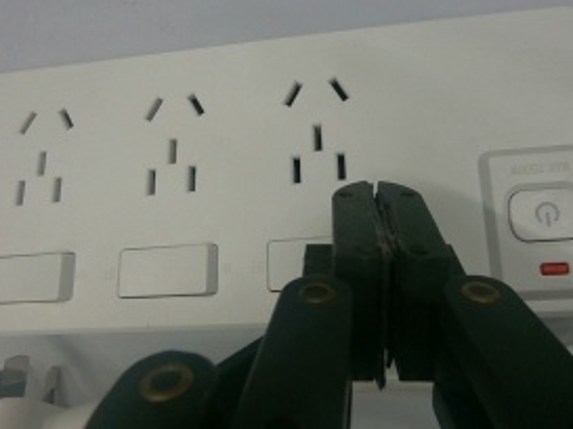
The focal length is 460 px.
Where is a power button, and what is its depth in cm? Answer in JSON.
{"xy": [544, 209], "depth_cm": 11.4}
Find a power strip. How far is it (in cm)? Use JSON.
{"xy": [124, 181], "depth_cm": 13.8}
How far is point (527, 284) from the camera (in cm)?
11.1
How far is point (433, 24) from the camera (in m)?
0.132
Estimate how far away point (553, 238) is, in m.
0.112
